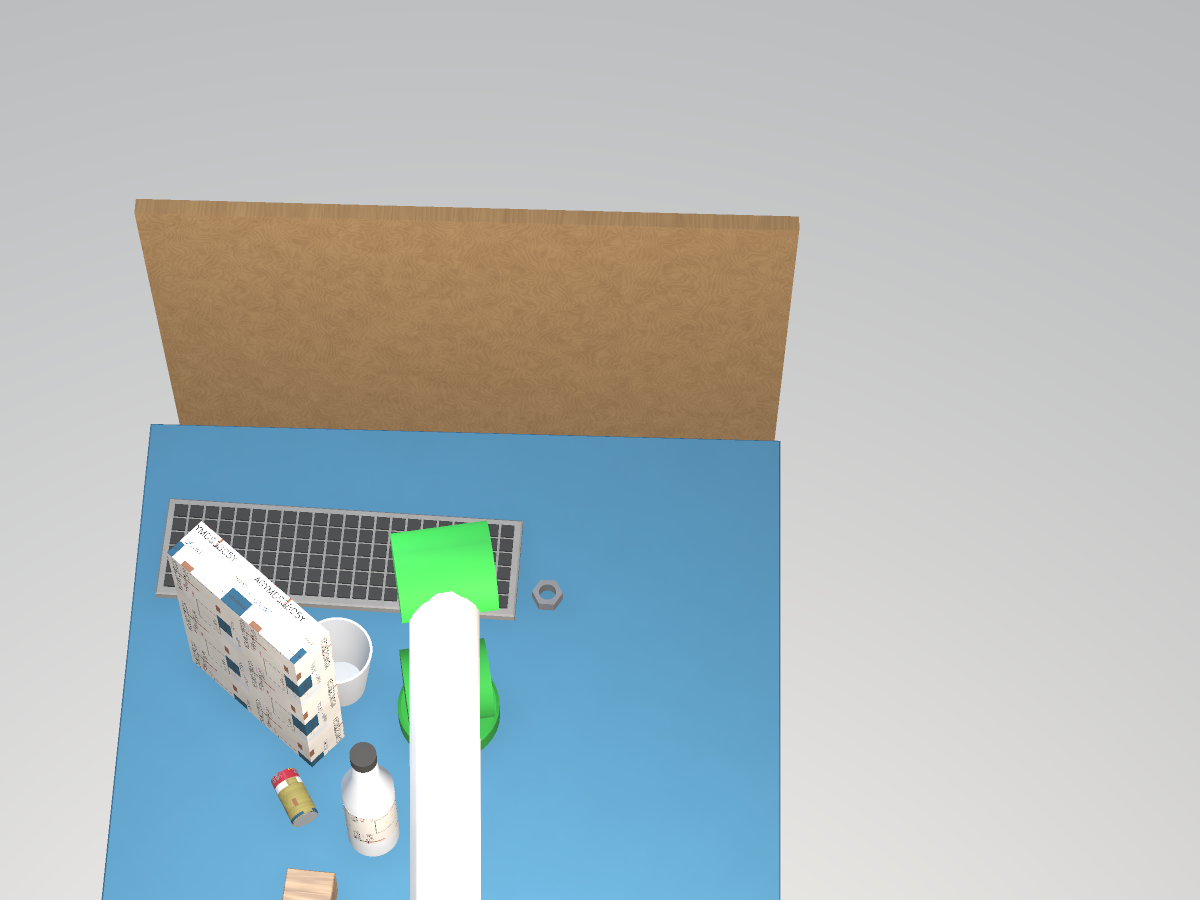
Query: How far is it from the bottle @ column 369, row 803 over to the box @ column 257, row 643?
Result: 0.7 ft.
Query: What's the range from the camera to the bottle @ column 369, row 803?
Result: 12.1 ft.
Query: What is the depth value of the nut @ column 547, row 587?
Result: 13.0 ft.
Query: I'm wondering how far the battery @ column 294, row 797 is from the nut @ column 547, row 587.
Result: 1.3 ft.
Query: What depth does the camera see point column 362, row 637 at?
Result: 12.6 ft.
